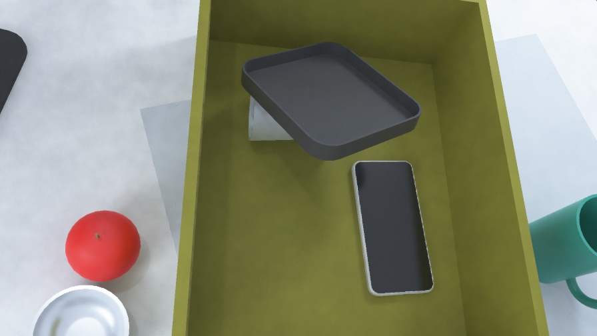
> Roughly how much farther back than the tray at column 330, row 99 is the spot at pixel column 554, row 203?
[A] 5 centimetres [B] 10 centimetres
B
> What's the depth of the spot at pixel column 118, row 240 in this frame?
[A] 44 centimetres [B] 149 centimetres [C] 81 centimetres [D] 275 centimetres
A
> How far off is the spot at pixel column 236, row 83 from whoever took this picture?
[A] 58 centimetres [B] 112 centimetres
A
